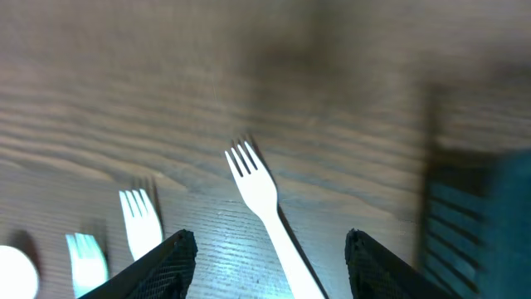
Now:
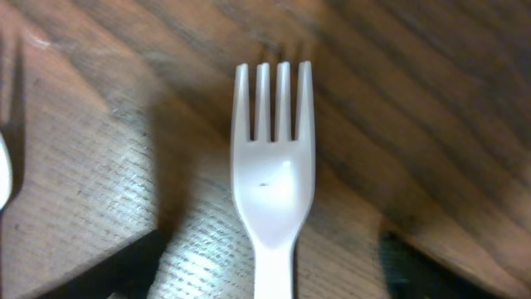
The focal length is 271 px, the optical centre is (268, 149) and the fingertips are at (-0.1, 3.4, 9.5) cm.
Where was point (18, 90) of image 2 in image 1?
[156, 195]
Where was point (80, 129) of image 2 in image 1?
[180, 202]
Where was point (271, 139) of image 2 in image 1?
[249, 173]
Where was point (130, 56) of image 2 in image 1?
[190, 166]
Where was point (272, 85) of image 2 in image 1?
[238, 153]
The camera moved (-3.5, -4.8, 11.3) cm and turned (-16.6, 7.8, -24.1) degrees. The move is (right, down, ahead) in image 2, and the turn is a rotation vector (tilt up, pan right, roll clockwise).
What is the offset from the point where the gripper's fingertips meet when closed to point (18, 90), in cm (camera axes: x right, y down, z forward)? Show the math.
In image 1: (156, 195)
Lens distortion: small
With the camera's turn undone = (156, 195) rotated by (16.6, -7.8, 24.1) degrees = (115, 56)
Shift in x = 115 - 18 = 97 px
Pixels from centre = 115 - 268 = -153 px
Depth = (focal length × move right - pixels from centre × move ahead) / shift = (271 × (-3.5) - (-153) × 11.3) / 97 = (-948.5 - (-1728.9)) / 97 = 780.4 / 97 = 8.0 cm
Right of the camera = (x - centre x) × depth / focal length = (18 - 268) × 8.0 / 271 = -7.4 cm
Down from the camera = (y - centre y) × depth / focal length = (90 - 149) × 8.0 / 271 = -1.7 cm
From the fingertips = (right, down, depth) - fingertips = (-7.4, -1.7, 8.0) - (-0.1, 3.4, 9.5) = (-7.3, -5.1, -1.5) cm
Would the fingertips close on that exact spot? no
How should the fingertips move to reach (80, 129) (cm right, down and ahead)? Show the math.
In image 1: (180, 202)
Lens distortion: small
With the camera's turn undone = (180, 202) rotated by (16.6, -7.8, 24.1) degrees = (139, 74)
Shift in x = 139 - 80 = 59 px
Pixels from centre = 139 - 268 = -129 px
Depth = (focal length × move right - pixels from centre × move ahead) / shift = (271 × (-3.5) - (-129) × 11.3) / 59 = (-948.5 - (-1457.7)) / 59 = 509.2 / 59 = 8.6 cm
Right of the camera = (x - centre x) × depth / focal length = (80 - 268) × 8.6 / 271 = -6.0 cm
Down from the camera = (y - centre y) × depth / focal length = (129 - 149) × 8.6 / 271 = -0.6 cm
From the fingertips = (right, down, depth) - fingertips = (-6.0, -0.6, 8.6) - (-0.1, 3.4, 9.5) = (-5.9, -4.0, -0.9) cm
Would the fingertips close on that exact spot? no
